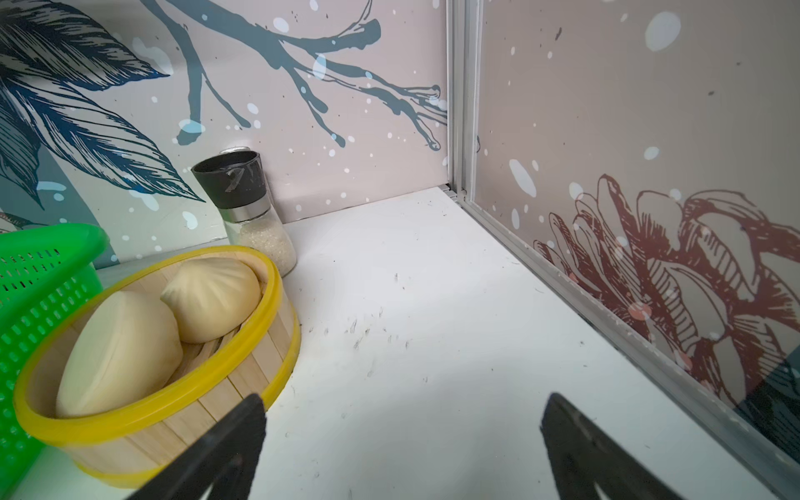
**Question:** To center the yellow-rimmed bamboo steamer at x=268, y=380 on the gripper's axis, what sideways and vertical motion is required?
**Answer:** left: 10.0 cm, then down: 8.8 cm

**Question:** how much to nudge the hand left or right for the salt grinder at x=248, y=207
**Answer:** left: 15.7 cm

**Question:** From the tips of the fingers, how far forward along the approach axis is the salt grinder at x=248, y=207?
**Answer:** about 20.7 cm

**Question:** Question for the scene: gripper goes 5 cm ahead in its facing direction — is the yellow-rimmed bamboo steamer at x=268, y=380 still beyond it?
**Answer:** yes

